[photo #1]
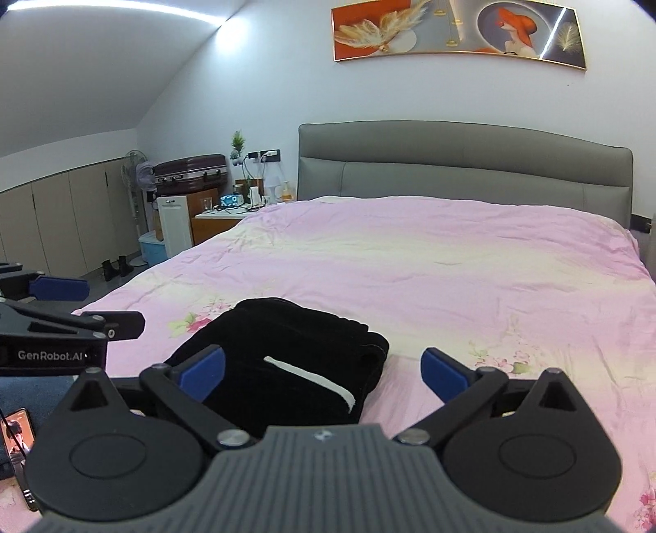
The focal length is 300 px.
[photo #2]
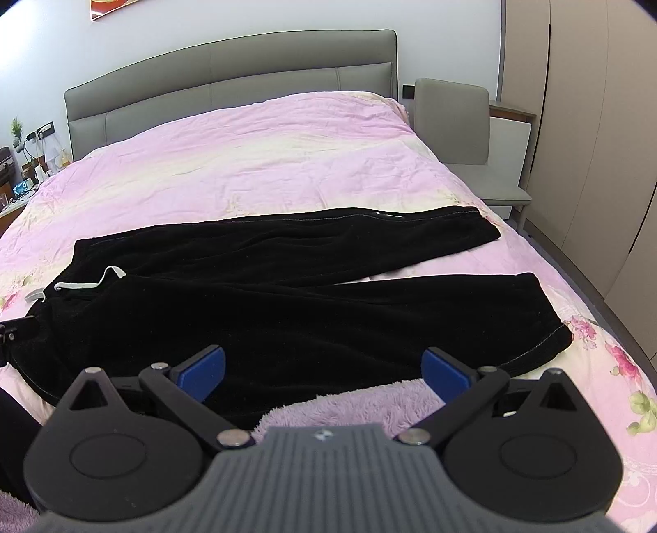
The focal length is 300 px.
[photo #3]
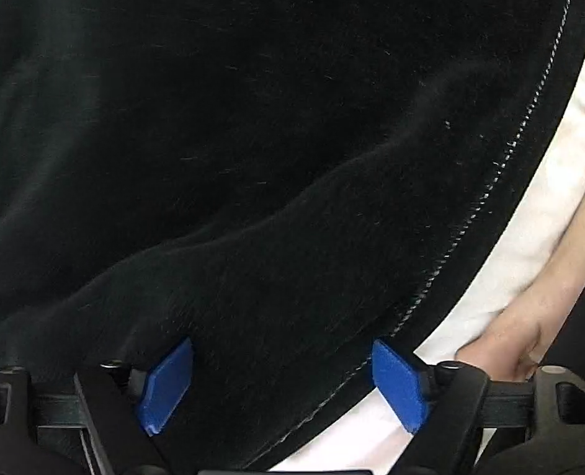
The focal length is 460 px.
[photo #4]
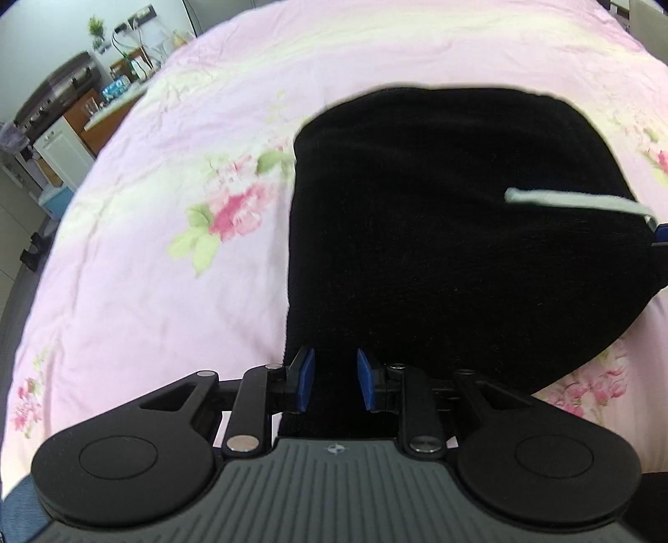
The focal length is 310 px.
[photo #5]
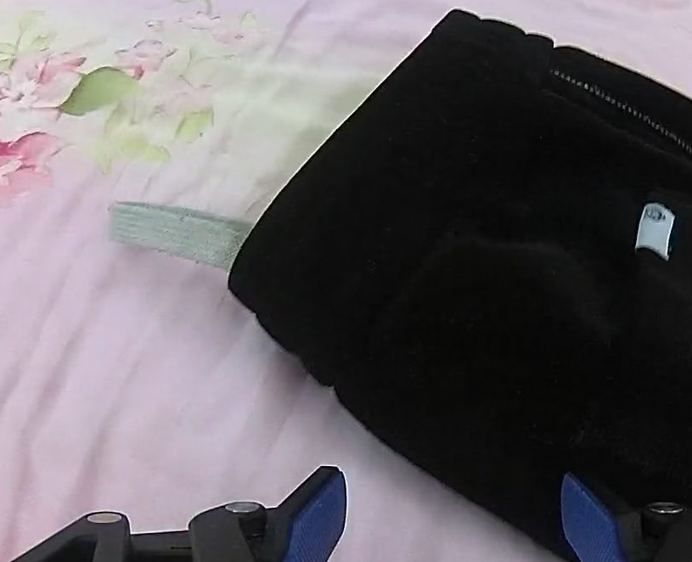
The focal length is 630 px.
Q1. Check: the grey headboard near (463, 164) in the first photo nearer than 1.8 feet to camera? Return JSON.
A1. {"result": false}

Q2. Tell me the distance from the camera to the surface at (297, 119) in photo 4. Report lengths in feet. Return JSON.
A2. {"result_ft": 1.2}

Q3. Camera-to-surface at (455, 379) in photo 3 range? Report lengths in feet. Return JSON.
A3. {"result_ft": 0.3}

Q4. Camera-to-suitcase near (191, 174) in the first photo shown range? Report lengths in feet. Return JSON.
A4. {"result_ft": 6.3}

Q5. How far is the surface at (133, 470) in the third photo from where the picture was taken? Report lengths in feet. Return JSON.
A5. {"result_ft": 0.2}

